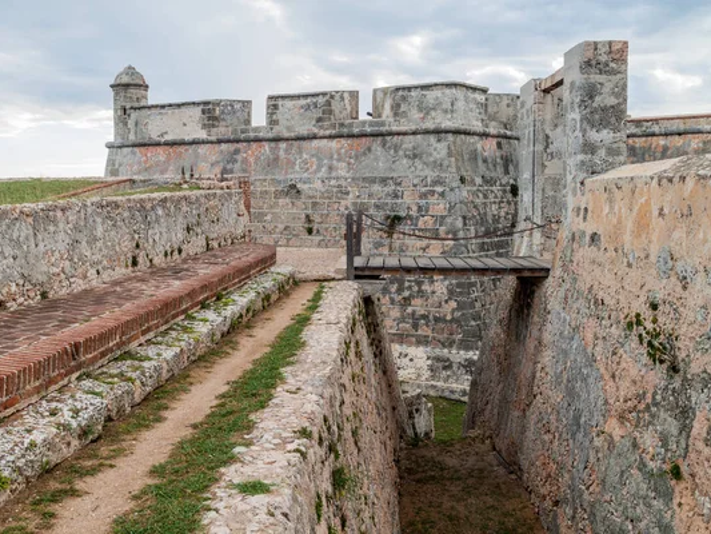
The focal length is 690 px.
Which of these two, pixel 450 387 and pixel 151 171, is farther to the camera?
pixel 151 171

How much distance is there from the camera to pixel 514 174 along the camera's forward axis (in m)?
15.7

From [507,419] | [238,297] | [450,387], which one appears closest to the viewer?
[238,297]

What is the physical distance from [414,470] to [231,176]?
849cm

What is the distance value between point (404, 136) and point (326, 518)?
37.9 feet

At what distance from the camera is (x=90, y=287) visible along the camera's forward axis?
6.39 metres

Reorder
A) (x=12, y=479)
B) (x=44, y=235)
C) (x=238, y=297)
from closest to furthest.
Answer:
(x=12, y=479) → (x=44, y=235) → (x=238, y=297)

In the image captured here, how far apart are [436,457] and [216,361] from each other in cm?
518

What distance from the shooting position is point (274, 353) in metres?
6.31

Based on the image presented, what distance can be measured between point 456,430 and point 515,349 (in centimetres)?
300

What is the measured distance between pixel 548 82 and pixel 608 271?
4.41 metres

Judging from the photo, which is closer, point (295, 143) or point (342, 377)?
point (342, 377)

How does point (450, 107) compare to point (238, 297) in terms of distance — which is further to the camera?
point (450, 107)

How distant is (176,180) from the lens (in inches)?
574

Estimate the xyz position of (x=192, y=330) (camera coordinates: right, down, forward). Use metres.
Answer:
(-1.49, 0.58, 6.29)

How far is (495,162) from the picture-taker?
50.5 feet

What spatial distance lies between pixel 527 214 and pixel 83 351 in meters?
9.18

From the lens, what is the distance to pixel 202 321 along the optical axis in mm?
6676

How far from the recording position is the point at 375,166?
15.0m

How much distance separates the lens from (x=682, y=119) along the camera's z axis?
15922mm

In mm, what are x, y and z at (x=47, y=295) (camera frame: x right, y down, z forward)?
(-2567, 239, 5720)

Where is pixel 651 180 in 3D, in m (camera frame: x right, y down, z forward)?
(2.65, -0.77, 6.24)

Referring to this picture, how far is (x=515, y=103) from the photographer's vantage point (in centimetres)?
1585
